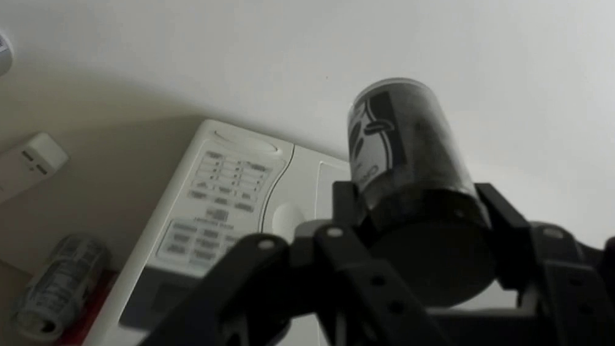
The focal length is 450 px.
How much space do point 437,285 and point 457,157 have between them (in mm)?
44

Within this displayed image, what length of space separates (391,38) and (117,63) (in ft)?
0.92

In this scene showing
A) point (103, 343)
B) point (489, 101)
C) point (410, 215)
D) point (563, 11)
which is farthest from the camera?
point (489, 101)

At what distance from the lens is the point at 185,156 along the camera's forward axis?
0.42m

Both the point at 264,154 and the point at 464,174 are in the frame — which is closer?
the point at 464,174

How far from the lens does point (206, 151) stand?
43.0cm

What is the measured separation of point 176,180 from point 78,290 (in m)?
0.24

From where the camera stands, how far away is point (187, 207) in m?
0.35

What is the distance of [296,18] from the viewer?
1.432ft

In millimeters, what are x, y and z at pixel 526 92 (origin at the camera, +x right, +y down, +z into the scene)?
(234, -86, 471)

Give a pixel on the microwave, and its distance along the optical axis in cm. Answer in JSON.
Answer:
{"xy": [236, 188], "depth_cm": 39.5}

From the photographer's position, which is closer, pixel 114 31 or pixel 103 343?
pixel 103 343

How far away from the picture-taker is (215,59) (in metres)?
0.46

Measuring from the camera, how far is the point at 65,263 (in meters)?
0.54

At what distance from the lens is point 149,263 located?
295mm

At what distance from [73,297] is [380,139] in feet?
1.58

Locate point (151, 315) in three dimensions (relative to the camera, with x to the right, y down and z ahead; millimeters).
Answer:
(-89, 82, 263)

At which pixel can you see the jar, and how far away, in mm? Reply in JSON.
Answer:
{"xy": [404, 134], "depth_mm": 157}

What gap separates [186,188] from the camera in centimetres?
37.1
